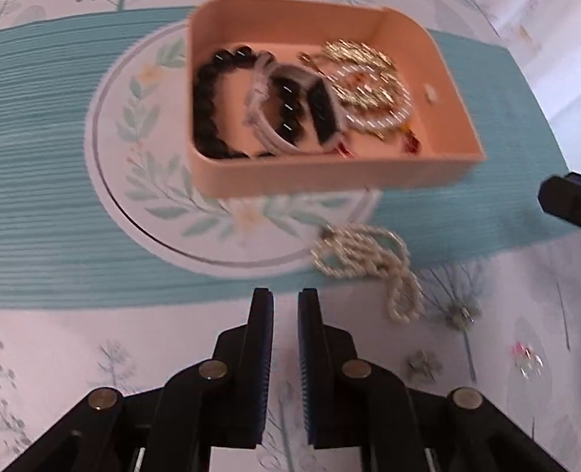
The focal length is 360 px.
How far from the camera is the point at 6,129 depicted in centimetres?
18.4

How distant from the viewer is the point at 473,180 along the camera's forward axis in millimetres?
260

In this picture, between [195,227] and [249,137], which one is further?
[249,137]

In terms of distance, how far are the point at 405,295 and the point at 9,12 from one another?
0.404m

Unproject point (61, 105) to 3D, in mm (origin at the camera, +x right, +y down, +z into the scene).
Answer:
(-157, -85, 199)

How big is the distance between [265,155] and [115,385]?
6.19 inches

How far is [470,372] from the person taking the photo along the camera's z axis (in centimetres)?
21.4

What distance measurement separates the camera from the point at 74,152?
0.194 metres

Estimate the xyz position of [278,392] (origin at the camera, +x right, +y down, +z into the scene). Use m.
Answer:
(-0.006, 0.086, 0.186)

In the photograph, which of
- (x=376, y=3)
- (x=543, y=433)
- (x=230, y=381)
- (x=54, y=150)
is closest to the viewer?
(x=230, y=381)

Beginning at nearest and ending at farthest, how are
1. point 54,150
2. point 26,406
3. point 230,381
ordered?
point 230,381 < point 26,406 < point 54,150

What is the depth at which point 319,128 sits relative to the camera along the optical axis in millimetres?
223

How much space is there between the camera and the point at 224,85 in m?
0.229

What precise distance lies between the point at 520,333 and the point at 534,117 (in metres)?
0.235

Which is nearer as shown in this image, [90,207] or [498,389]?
[90,207]

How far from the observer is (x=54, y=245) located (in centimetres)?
17.7

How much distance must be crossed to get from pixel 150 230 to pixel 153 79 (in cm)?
10.9

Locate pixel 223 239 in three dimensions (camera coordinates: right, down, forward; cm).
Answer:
(-3.8, 0.2, 20.2)

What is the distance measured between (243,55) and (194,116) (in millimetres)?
61

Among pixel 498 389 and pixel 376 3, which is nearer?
pixel 498 389

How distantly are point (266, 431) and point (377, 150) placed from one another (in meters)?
0.192

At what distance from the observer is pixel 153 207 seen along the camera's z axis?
0.198 m

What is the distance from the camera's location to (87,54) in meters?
0.214
